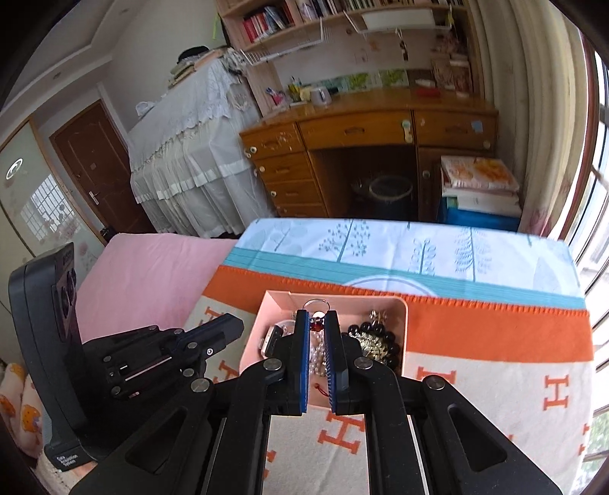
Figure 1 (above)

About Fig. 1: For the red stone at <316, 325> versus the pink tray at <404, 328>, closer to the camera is the red stone.
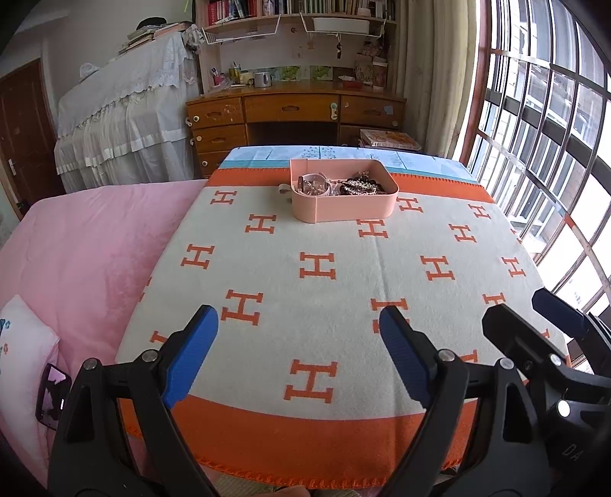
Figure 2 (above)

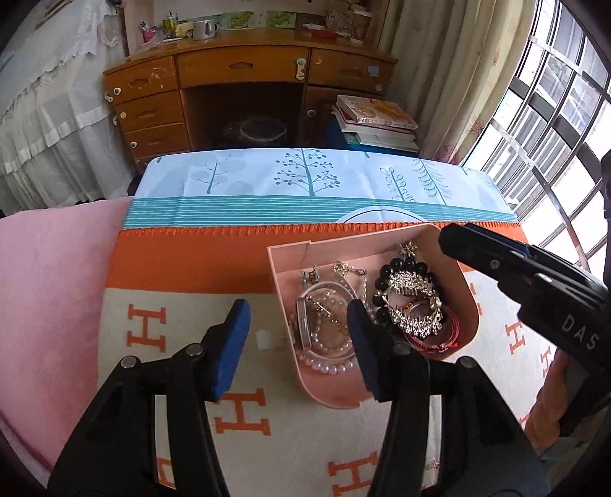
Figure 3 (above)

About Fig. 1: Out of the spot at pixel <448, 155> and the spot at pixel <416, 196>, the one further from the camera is the spot at pixel <416, 196>.
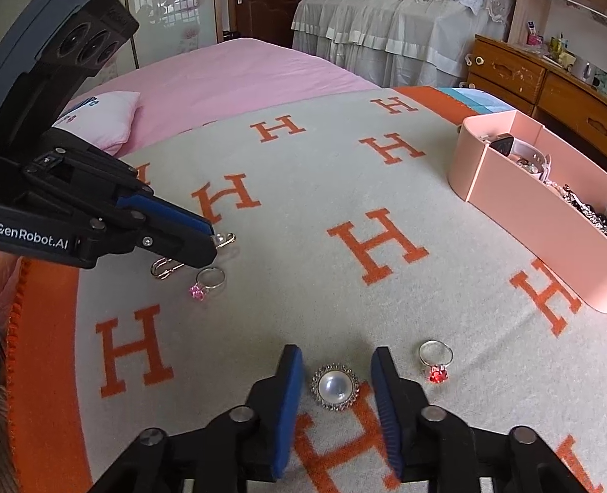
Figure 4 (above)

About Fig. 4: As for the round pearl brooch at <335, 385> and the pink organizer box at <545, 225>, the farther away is the pink organizer box.
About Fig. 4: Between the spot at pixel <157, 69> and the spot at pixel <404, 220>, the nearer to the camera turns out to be the spot at pixel <404, 220>.
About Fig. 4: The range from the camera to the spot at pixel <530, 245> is 0.161 m.
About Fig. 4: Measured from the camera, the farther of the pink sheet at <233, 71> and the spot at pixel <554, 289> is the pink sheet at <233, 71>.
